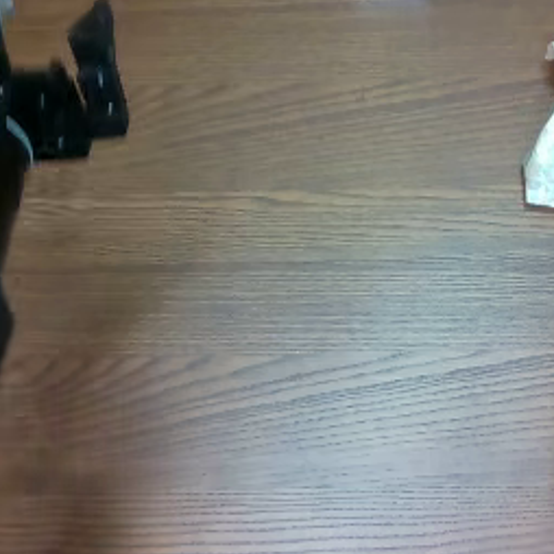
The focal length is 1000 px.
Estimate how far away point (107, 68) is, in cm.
57.0
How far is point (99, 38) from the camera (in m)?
0.56
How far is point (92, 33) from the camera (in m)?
0.56
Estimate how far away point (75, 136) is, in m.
0.57
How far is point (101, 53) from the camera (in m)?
0.56
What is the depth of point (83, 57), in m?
0.56
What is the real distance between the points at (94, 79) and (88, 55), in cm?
1.4
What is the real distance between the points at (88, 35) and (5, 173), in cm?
9.4
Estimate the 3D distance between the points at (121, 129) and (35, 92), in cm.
6.4
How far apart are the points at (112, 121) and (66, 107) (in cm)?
4.0
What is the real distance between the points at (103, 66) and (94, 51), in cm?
1.1
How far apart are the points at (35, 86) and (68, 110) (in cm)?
2.3
